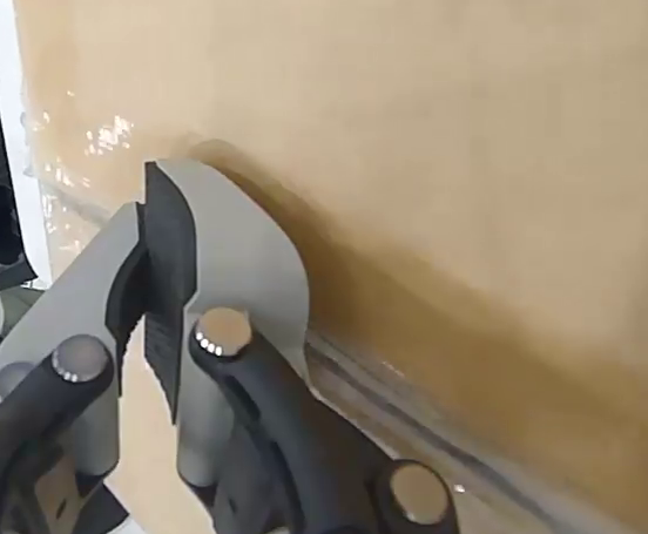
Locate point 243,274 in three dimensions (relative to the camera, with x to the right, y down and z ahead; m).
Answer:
(-0.013, 0.002, 0.094)

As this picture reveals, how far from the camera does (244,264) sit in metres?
0.094

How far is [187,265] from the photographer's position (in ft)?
0.312

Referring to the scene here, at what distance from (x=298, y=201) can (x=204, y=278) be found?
0.027 metres

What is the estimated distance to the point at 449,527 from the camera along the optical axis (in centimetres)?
7.7

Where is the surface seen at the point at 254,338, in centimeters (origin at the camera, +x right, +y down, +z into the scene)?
(-1.1, 1.1, 8.6)

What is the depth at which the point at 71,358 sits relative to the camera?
79mm

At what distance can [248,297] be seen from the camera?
0.306 feet

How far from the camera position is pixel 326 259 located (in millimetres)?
111

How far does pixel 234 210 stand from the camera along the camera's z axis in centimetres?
10.0

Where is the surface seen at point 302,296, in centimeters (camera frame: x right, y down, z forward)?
(-0.4, 0.6, 9.7)

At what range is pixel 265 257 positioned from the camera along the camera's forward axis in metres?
0.096

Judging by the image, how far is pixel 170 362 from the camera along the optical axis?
4.16 inches
